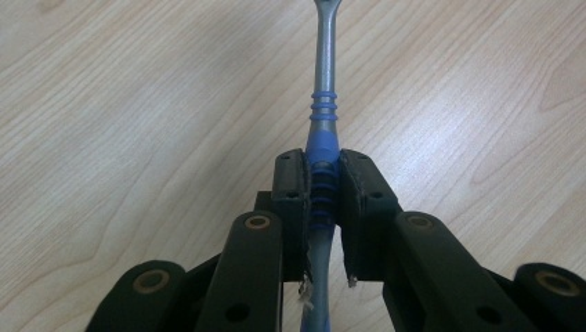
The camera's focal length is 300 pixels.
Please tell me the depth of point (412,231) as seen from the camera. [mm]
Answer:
68 mm
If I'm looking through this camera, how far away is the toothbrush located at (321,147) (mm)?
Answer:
99 mm
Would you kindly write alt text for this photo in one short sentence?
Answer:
A black two-fingered gripper and a blue and grey toothbrush-like object above a pale wood-grain surface.
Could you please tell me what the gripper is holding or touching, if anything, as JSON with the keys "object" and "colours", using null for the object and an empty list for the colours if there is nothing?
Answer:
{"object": "slim ridged handle, apparently a toothbrush", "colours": ["blue", "grey"]}
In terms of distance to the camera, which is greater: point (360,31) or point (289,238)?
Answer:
Point (360,31)
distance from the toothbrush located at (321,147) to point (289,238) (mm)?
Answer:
34 mm
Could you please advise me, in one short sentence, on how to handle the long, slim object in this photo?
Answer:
Please grip it gently but securely around the ridged part of its handle, so that it doesn't twist or slip.
